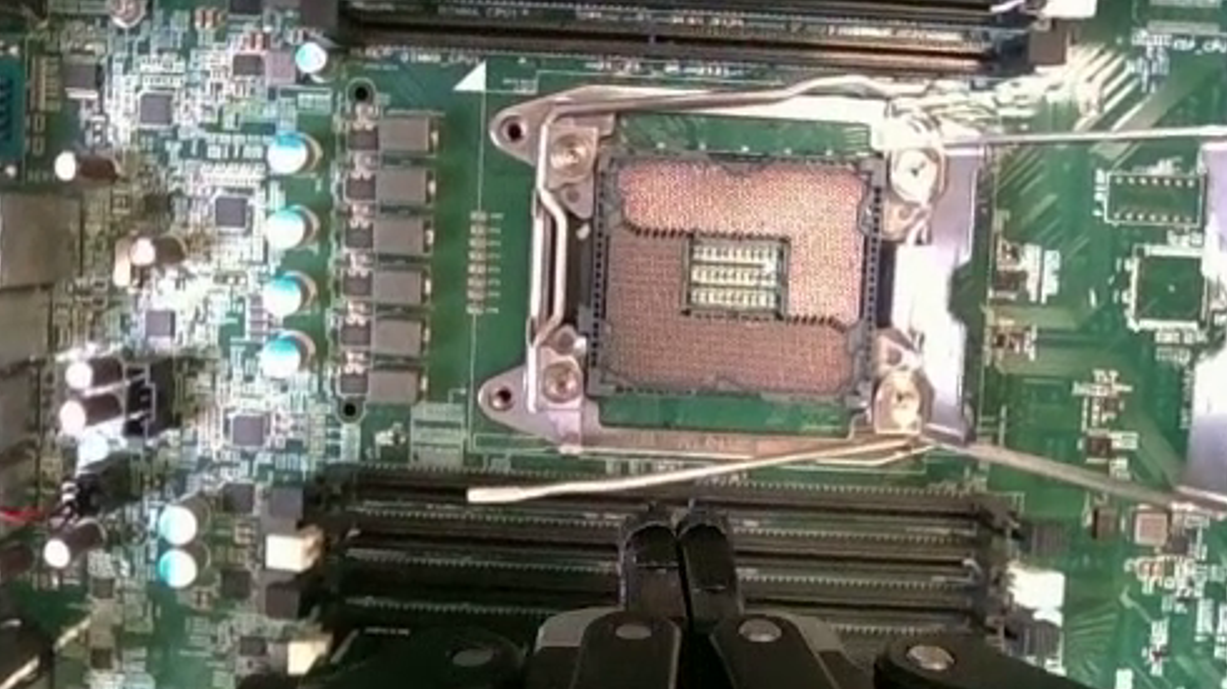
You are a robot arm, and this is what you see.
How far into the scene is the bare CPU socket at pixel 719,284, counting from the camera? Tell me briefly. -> 20.7 centimetres, roughly.
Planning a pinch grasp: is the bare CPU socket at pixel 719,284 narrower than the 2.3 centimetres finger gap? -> nope
